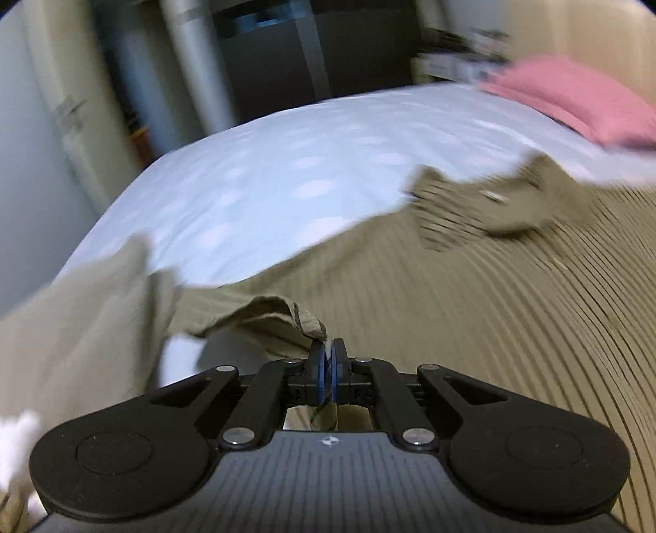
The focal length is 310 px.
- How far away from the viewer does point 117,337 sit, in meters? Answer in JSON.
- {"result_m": 0.219}
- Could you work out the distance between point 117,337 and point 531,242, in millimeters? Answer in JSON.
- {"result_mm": 426}
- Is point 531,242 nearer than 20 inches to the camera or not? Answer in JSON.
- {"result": true}
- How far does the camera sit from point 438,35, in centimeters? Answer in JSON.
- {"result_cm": 148.4}
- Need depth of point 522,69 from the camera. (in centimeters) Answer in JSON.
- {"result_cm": 72.7}
